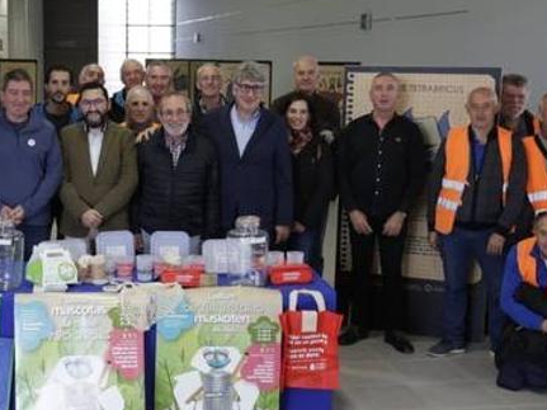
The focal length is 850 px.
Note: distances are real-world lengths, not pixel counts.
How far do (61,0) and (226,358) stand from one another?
21555 millimetres

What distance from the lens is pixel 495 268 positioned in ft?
16.0

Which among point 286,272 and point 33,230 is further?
point 33,230

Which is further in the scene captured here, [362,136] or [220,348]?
[362,136]

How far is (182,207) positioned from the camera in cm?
432

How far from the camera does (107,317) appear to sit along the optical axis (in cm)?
315

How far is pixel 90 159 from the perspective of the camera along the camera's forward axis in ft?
14.3

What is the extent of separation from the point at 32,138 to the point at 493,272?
2607 mm

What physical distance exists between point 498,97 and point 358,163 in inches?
35.3

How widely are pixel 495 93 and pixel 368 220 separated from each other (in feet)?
3.28

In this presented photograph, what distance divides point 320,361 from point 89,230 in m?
1.51

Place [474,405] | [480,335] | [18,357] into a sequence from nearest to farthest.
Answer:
[18,357]
[474,405]
[480,335]

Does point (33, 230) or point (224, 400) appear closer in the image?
point (224, 400)

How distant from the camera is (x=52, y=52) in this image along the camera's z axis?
23.3m

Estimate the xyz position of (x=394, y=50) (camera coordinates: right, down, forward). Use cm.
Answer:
(174, -226, 1278)

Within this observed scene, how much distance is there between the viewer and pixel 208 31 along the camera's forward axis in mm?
24728

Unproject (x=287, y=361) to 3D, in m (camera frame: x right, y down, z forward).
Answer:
(0.05, 0.63, 3.47)

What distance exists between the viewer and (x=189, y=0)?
87.6ft

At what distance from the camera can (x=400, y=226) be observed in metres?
5.00

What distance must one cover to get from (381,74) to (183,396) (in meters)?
2.43

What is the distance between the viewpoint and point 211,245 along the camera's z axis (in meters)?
3.59

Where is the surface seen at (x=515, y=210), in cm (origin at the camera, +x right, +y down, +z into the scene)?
(128, 3, 472)

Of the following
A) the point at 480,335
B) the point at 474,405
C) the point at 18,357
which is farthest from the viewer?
the point at 480,335
